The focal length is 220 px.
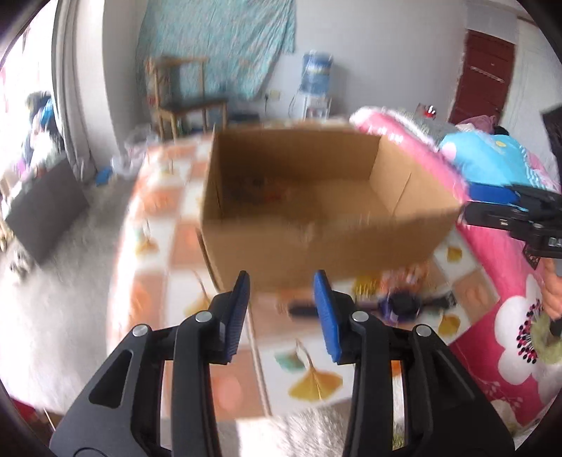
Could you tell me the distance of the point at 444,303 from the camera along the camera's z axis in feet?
0.723

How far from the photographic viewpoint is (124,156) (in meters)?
1.135

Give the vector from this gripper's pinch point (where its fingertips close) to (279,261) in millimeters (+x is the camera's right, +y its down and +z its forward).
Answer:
(-3, -2, 52)

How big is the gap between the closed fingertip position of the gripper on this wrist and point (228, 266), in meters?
0.066

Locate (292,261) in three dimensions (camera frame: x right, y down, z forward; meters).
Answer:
(0.008, 0.033, 0.186)

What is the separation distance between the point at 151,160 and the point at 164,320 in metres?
0.416

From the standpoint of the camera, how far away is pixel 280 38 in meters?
1.328

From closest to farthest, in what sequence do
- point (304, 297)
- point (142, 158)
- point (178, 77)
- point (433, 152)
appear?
point (304, 297) < point (433, 152) < point (142, 158) < point (178, 77)

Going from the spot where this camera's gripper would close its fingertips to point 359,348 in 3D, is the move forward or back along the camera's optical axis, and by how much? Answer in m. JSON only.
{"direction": "back", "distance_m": 0.067}

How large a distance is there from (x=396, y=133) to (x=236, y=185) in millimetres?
566

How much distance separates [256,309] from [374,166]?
0.340m

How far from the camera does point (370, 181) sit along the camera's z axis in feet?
1.353

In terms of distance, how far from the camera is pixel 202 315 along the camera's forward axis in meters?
0.074

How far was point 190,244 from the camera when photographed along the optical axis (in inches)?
10.93

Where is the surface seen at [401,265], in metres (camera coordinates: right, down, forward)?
(0.155, 0.055, 0.248)

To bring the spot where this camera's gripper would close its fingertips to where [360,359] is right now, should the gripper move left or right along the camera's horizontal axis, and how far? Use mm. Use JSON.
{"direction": "right", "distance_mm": 25}

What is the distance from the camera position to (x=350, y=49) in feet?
4.817

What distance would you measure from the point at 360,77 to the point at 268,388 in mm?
2363

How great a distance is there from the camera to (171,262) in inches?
9.99

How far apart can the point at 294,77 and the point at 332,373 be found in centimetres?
207.4

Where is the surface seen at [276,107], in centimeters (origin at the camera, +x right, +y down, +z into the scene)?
(-6.1, -108.8, 180.8)

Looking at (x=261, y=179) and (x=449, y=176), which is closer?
(x=261, y=179)

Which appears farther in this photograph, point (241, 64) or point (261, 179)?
point (241, 64)

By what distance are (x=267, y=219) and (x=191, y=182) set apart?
0.177 m

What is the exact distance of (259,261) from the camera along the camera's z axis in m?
0.178

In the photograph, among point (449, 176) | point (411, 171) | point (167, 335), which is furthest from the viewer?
point (449, 176)

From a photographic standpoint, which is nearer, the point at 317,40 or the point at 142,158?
the point at 142,158
